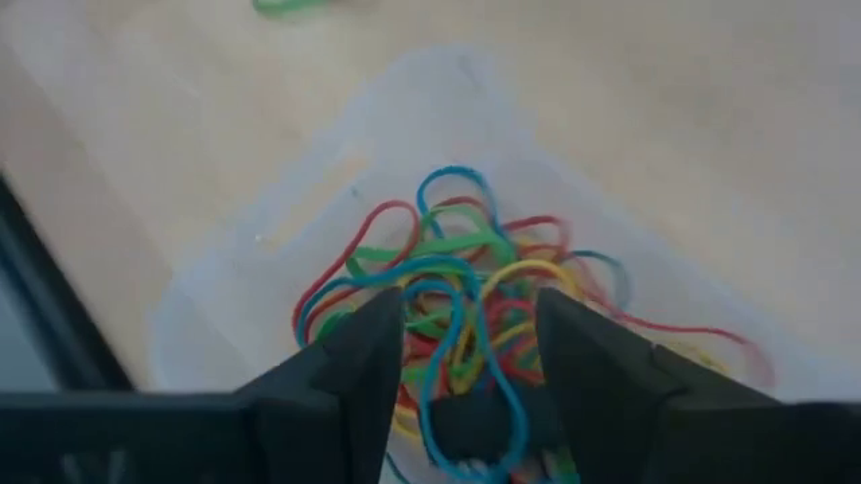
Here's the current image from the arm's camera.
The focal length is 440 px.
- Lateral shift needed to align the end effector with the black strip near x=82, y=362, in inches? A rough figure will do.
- left: 7 in
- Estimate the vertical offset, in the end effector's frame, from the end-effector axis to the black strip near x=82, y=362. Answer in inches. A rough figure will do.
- down: 3 in
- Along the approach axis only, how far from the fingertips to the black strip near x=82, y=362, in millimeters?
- approximately 80 mm
